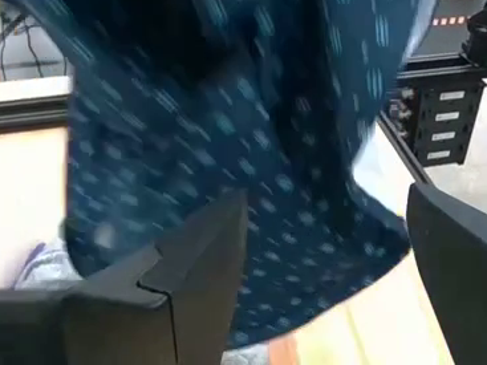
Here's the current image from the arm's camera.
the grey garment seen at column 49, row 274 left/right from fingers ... left 0.216 meters
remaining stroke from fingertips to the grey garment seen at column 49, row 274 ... 0.198 meters
